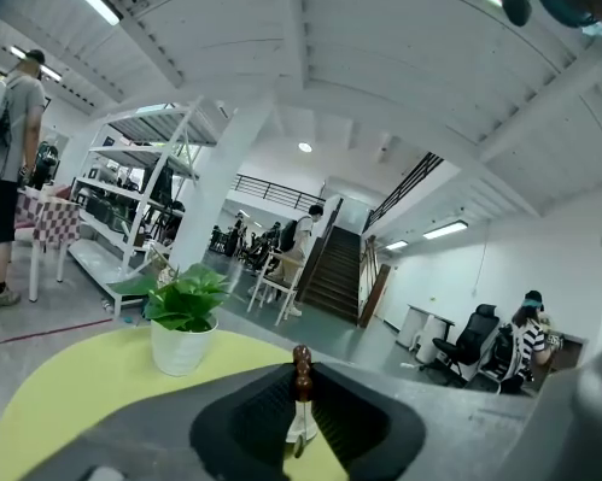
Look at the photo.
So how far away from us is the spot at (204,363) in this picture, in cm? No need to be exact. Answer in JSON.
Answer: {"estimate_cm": 26}
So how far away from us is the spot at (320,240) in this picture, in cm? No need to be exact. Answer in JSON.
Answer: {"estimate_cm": 330}
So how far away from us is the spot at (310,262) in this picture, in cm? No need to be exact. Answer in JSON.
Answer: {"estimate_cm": 326}
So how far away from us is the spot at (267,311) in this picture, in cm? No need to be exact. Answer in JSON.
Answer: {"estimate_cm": 199}
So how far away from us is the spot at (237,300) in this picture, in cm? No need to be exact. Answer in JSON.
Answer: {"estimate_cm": 195}
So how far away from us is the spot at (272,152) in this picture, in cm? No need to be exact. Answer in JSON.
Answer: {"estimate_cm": 699}
